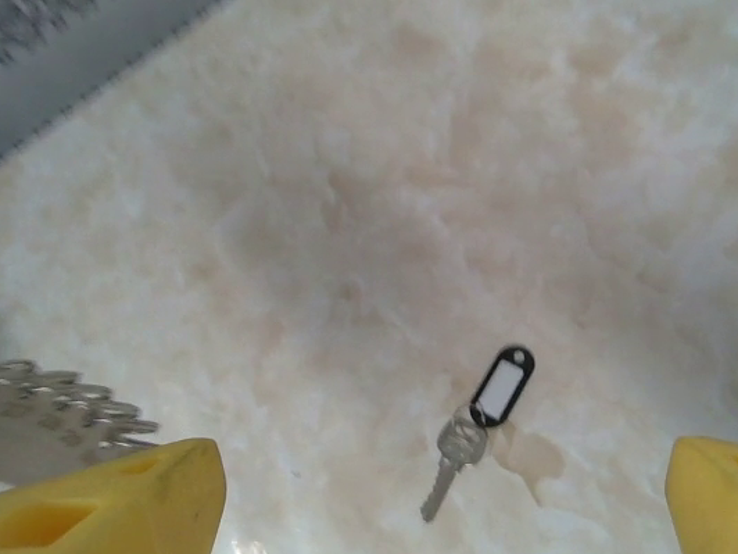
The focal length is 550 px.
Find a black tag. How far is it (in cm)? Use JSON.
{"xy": [493, 401], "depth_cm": 29.4}
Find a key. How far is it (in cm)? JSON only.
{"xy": [462, 439], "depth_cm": 29.0}
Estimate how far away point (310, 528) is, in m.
0.29
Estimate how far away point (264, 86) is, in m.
0.47
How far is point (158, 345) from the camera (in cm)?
36.5
